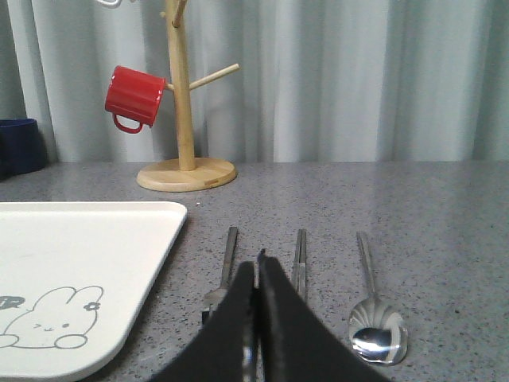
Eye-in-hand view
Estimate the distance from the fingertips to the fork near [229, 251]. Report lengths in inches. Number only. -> 10
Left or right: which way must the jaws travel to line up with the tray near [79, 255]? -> left
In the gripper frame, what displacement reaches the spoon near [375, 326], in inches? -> 3 to the right, 4 down, 4 forward
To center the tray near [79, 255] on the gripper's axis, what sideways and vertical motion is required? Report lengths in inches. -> 7 to the left, 5 down
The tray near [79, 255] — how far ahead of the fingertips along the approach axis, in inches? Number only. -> 9
